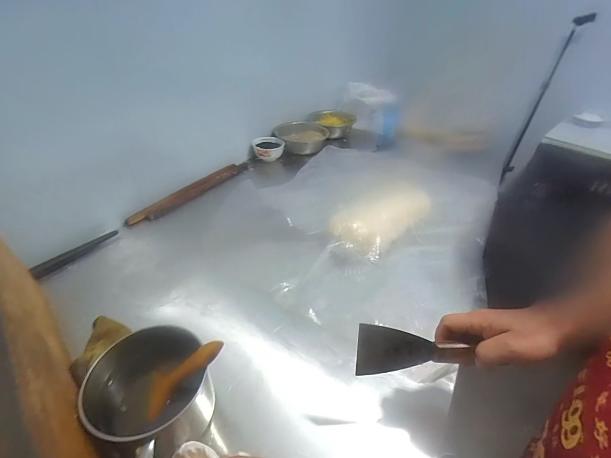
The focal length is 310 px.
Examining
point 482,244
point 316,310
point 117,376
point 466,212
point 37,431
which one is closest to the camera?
point 37,431

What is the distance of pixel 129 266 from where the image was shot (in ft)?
2.22

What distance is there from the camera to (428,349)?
1.247 ft

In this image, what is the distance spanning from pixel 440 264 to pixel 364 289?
209 millimetres

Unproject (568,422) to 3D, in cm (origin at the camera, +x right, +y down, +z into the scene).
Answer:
(29.7, 21.8, 34.8)

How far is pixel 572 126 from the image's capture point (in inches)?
62.92

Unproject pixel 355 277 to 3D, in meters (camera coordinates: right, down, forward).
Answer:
(0.100, 0.098, 0.621)

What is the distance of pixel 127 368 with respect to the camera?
40.5 centimetres

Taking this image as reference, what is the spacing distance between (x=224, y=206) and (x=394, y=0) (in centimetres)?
66.0

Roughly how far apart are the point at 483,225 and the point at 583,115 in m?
1.39

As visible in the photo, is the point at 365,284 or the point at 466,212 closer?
the point at 365,284

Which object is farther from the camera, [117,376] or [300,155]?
[300,155]

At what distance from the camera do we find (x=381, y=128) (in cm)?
147.4

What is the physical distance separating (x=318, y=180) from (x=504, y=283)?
1.865 feet

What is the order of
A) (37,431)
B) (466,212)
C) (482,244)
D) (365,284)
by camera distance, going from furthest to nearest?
(466,212), (482,244), (365,284), (37,431)

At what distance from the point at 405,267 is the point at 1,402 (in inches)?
25.17

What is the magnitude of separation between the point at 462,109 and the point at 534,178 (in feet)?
1.57

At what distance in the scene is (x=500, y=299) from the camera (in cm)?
63.8

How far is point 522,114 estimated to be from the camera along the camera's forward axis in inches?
66.53

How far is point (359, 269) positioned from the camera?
63.9 cm

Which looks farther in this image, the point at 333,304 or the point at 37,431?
the point at 333,304

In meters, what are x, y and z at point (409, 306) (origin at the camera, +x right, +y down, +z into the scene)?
(0.201, 0.150, 0.594)

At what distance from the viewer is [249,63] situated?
813 millimetres
